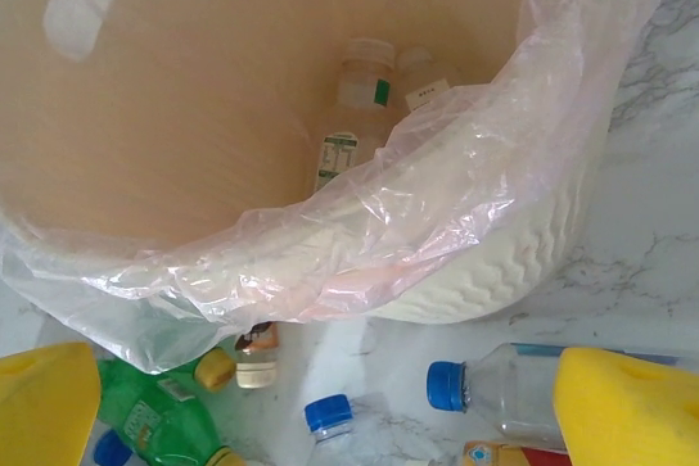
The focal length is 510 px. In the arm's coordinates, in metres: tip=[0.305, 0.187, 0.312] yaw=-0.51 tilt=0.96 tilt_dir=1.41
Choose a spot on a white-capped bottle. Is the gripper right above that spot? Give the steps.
White-capped bottle: pixel (356, 127)
Spot straight below the gripper: (522, 406)
Offset right in the image ≈ -0.083 m
Offset up in the image ≈ 0.196 m
Image right, in the arm's axes = (cos(yaw), sin(yaw)) = (cos(-0.51), sin(-0.51)) = (0.873, -0.488)
Image up, in the arm's axes = (-sin(yaw), cos(yaw)) = (0.488, 0.873)
Move = offset right × image right + offset up × image up = -0.083 × (0.873, -0.488) + 0.196 × (0.488, 0.873) = (0.023, 0.212) m
Goal = tip + move = (0.305, 0.187) + (0.023, 0.212) = (0.328, 0.399) m
Length of the move = √(0.023² + 0.212²) = 0.213 m
Lined up (within 0.02 m)? 0.213 ≥ 0.02, so no
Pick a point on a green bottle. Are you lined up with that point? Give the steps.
Green bottle: pixel (157, 416)
Spot straight below the gripper: (522, 406)
Offset right in the image ≈ -0.263 m
Offset up in the image ≈ -0.006 m
Image right, in the arm's axes = (cos(yaw), sin(yaw)) = (cos(-0.51), sin(-0.51)) = (0.873, -0.488)
Image up, in the arm's axes = (-sin(yaw), cos(yaw)) = (0.488, 0.873)
Move = offset right × image right + offset up × image up = -0.263 × (0.873, -0.488) + (-0.006) × (0.488, 0.873) = (-0.233, 0.123) m
Goal = tip + move = (0.305, 0.187) + (-0.233, 0.123) = (0.072, 0.310) m
Length of the move = √((-0.233)² + 0.123²) = 0.263 m
Lined up (within 0.02 m)? 0.263 ≥ 0.02, so no
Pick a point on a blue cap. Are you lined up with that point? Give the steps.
Blue cap: pixel (330, 411)
Spot straight below the gripper: (522, 406)
Offset right in the image ≈ -0.123 m
Offset up in the image ≈ -0.003 m
Image right, in the arm's axes = (cos(yaw), sin(yaw)) = (cos(-0.51), sin(-0.51)) = (0.873, -0.488)
Image up, in the arm's axes = (-sin(yaw), cos(yaw)) = (0.488, 0.873)
Move = offset right × image right + offset up × image up = -0.123 × (0.873, -0.488) + (-0.003) × (0.488, 0.873) = (-0.109, 0.057) m
Goal = tip + move = (0.305, 0.187) + (-0.109, 0.057) = (0.196, 0.244) m
Length of the move = √((-0.109)² + 0.057²) = 0.123 m
Lined up (within 0.02 m)? 0.123 ≥ 0.02, so no
